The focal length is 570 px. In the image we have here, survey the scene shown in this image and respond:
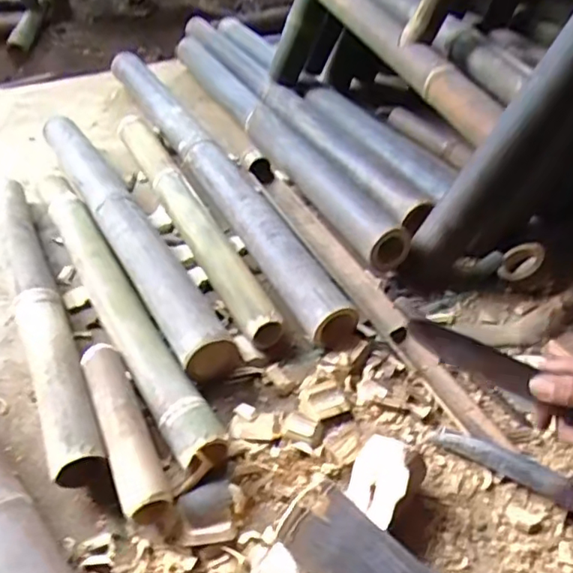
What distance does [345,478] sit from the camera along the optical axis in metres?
0.652

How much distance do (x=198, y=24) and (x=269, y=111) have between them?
0.614 m

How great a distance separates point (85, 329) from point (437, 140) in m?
0.711

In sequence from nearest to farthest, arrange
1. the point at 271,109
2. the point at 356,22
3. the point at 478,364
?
1. the point at 478,364
2. the point at 356,22
3. the point at 271,109

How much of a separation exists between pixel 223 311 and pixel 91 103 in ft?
2.937

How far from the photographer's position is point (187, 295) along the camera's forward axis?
2.528ft

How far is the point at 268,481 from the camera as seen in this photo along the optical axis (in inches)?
25.38

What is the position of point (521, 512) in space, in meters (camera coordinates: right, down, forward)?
(0.252, 0.243, 0.614)

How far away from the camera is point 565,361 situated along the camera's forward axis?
47.4 cm

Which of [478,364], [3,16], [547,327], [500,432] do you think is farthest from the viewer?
[3,16]

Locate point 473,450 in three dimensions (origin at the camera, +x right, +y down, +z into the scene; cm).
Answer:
(21.5, 18.8, 65.7)

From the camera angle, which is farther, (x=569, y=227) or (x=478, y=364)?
(x=569, y=227)

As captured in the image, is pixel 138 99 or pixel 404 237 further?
pixel 138 99

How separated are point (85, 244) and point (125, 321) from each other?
0.186m

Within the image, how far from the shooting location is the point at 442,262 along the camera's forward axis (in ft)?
2.783

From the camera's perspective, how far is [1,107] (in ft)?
4.439

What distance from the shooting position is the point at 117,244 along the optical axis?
88.6 centimetres

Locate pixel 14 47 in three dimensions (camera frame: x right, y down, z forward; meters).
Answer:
(-0.980, -0.861, 2.064)

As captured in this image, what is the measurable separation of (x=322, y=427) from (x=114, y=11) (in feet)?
8.040

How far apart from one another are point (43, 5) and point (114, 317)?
6.847ft

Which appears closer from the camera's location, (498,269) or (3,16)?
(498,269)

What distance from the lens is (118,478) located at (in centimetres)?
61.3

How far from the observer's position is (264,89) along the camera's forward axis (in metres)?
1.288
